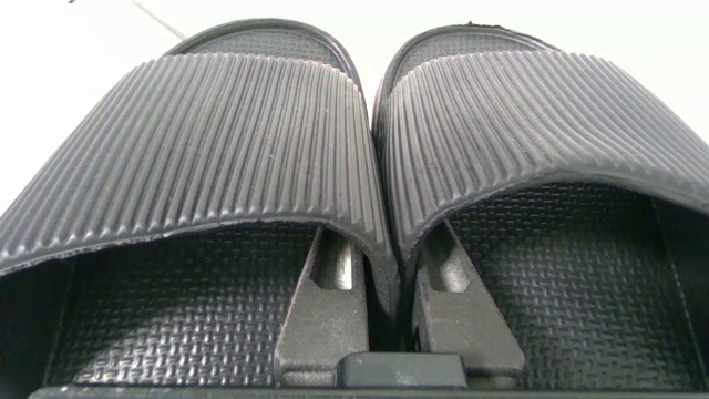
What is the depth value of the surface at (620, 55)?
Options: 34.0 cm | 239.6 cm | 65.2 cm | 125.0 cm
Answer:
34.0 cm
